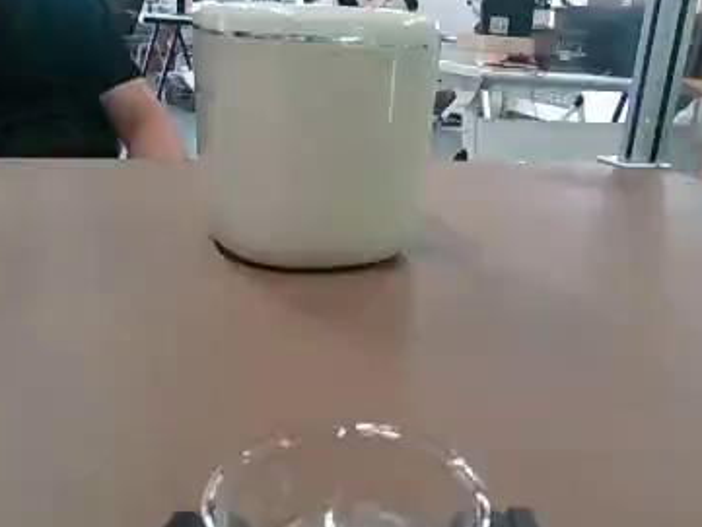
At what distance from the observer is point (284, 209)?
1.343ft

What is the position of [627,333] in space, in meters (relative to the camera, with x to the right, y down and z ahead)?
(0.138, 0.035, 0.365)

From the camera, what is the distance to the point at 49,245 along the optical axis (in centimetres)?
44.2

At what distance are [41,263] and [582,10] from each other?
2.788 meters

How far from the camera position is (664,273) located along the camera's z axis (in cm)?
46.3

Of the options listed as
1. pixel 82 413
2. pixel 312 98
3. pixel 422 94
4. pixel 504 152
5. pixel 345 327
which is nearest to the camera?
pixel 82 413

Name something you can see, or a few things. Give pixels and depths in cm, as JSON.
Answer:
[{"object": "white lidded canister", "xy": [317, 129], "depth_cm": 39.3}]

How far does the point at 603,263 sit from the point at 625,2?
106.60 inches

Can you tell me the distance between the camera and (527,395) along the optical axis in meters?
0.298

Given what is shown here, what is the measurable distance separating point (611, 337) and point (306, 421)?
0.171 m

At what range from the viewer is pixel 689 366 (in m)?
0.333

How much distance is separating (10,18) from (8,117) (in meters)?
0.139

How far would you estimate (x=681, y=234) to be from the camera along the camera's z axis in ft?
1.825

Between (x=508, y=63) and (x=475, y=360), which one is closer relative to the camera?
(x=475, y=360)

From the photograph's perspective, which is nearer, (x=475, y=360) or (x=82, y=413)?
(x=82, y=413)

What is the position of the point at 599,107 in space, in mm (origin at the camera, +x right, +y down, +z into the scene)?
(1250, -779, 3734)

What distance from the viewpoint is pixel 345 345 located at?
335 millimetres

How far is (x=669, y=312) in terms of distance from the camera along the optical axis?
0.399 meters
